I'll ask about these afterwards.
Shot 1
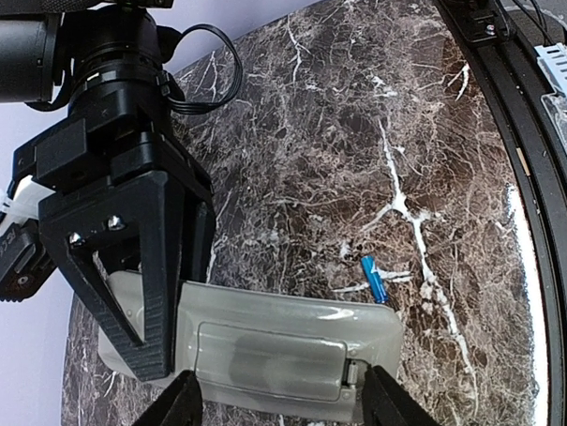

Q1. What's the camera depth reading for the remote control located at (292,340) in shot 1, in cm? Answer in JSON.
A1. {"value_cm": 10.9}

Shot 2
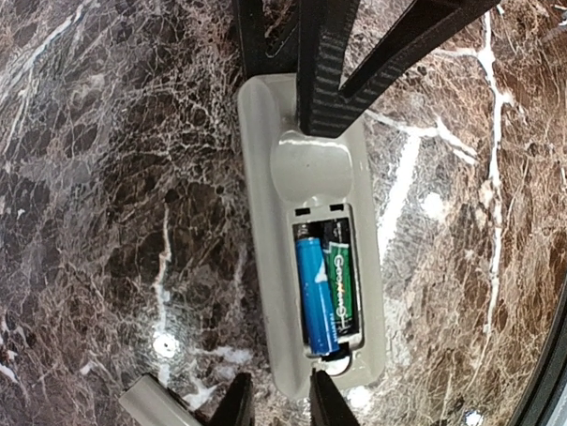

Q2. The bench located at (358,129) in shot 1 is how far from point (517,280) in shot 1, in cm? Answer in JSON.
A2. {"value_cm": 22.1}

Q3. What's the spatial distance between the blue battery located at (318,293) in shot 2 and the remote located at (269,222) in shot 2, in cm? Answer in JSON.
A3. {"value_cm": 3.1}

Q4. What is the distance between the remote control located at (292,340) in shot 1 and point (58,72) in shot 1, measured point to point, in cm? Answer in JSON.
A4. {"value_cm": 18.1}

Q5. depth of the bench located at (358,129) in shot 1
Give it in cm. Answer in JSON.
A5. {"value_cm": 33.7}

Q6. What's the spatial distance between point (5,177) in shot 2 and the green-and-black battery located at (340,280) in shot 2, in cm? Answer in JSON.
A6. {"value_cm": 16.6}

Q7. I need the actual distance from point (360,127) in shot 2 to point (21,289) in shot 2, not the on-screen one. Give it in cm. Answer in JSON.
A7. {"value_cm": 17.3}

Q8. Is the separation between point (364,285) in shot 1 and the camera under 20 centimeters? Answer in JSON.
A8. {"value": false}

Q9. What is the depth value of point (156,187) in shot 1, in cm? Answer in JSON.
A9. {"value_cm": 10.8}

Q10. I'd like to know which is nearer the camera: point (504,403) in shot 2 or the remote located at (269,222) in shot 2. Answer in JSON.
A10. {"value": "remote located at (269,222) in shot 2"}

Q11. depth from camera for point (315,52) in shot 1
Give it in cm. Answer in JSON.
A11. {"value_cm": 42.6}

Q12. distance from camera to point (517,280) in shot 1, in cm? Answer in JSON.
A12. {"value_cm": 20.4}

